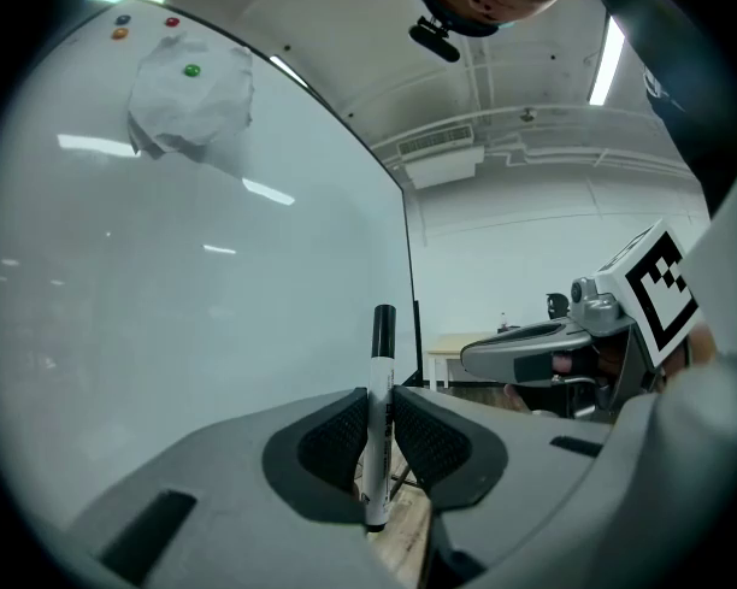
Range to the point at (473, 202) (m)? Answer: approximately 2.19 meters
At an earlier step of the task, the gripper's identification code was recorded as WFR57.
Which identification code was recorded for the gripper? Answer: WFR57
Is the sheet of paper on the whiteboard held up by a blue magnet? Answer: No, the magnet on the sheet of paper is green.
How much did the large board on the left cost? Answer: The photo does not show the price of the board, so it cannot be determined.
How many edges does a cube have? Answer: Twelve edges
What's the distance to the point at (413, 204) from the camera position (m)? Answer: approximately 2.69 meters
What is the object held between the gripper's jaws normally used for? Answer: It is a marker, which is normally used for writing or drawing on a whiteboard.
